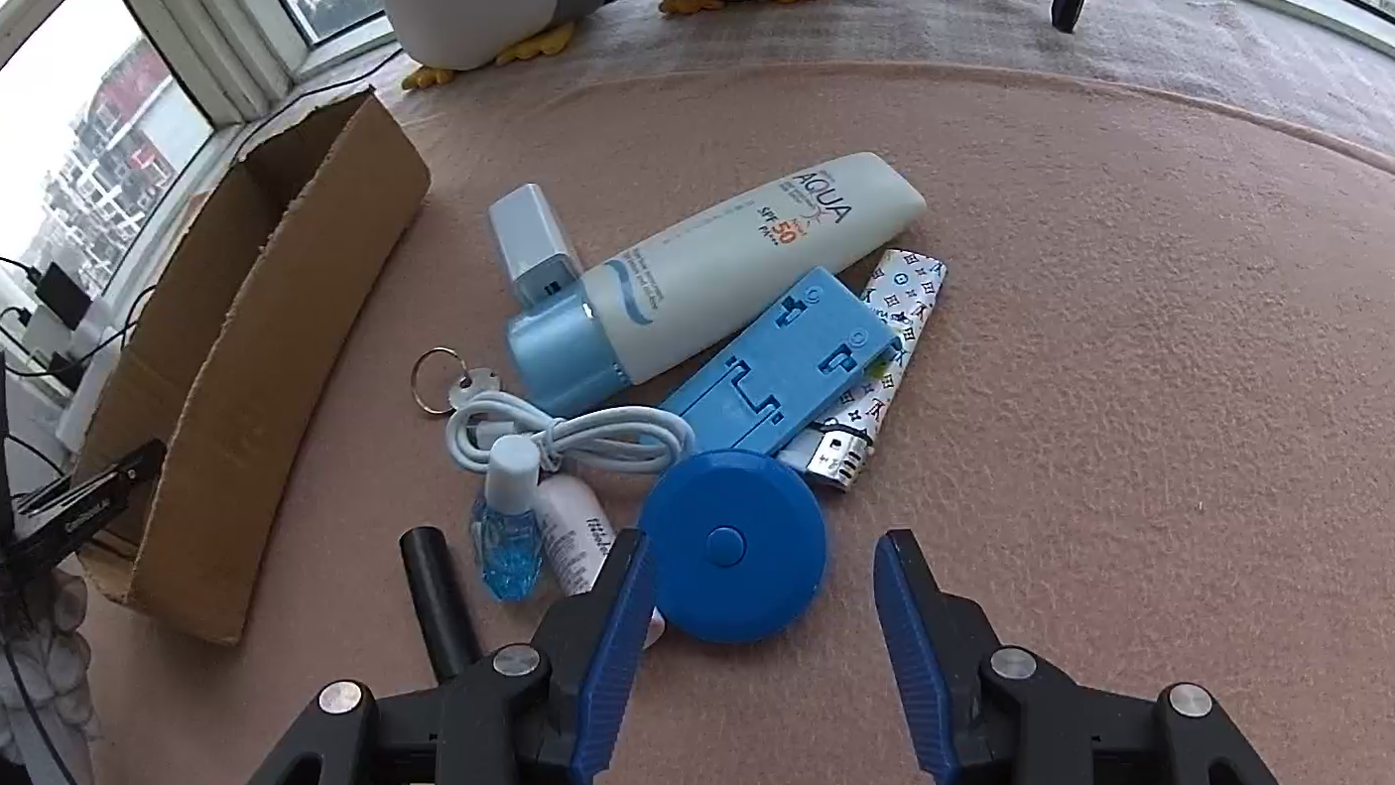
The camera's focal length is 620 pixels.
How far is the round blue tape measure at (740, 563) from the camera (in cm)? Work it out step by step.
Physical size ~ 4.8 cm
Endpoints: (713, 452), (758, 638)
Size in pixels = sqrt((758 - 713)**2 + (638 - 452)**2) = 191 px
Distance from the camera = focal length * physical size / size in pixels = 620 * 4.8 / 191 = 15.6 cm
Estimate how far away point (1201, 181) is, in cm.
19.9
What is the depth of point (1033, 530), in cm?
15.1
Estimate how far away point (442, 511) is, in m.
0.19
